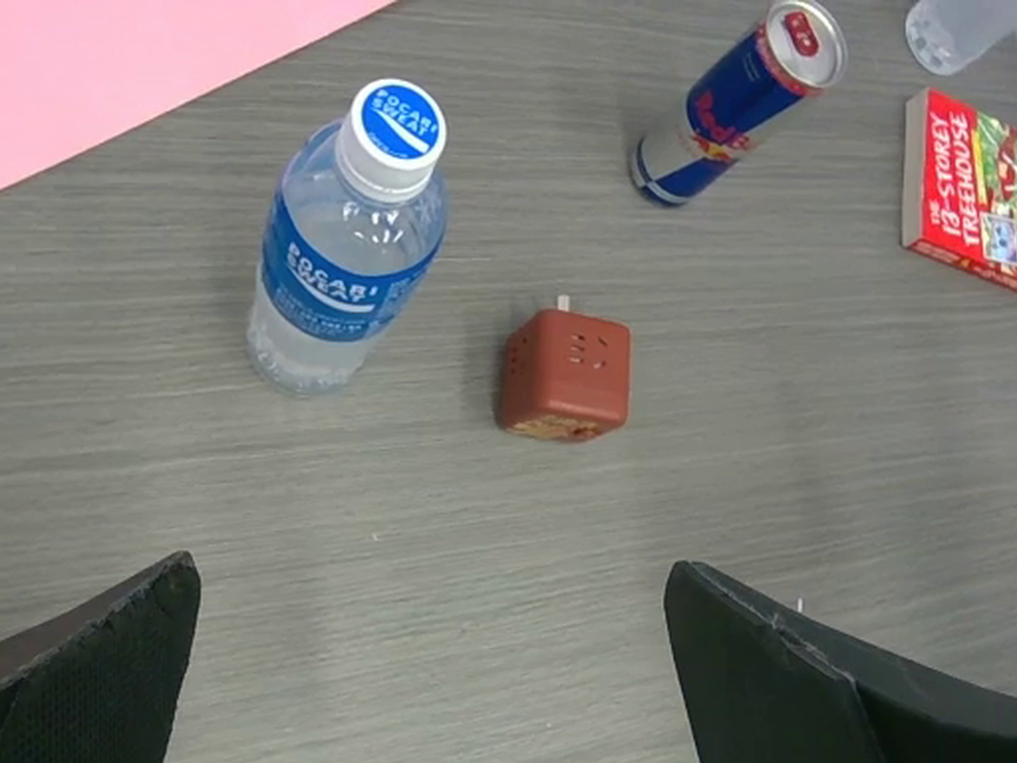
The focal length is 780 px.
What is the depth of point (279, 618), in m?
0.398
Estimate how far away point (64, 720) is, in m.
0.097
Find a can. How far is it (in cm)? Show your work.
Pixel: (793, 54)
Edge pixels: (705, 73), (769, 134)
Size in pixels = sqrt((769 - 705)^2 + (134 - 73)^2) = 88 px
Actual size: about 4.9 cm
Distance = focal length * actual size / size in pixels = 780 * 4.9 / 88 = 43.4 cm
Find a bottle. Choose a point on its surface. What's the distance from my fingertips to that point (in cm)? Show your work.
Where the fingertips would meet: at (439, 577), depth: about 14.9 cm
Bottle: at (356, 229), depth: about 25.9 cm
Ahead = object depth - fingertip depth = 25.9 - 14.9 = 11.0 cm
Right of the fingertips: about -3.0 cm
Down from the fingertips: about -10.2 cm
Distance = sqrt(ahead^2 + right^2 + down^2) = sqrt(11.0^2 + (-3.0)^2 + (-10.2)^2) = 15.3 cm
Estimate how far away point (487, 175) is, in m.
0.479
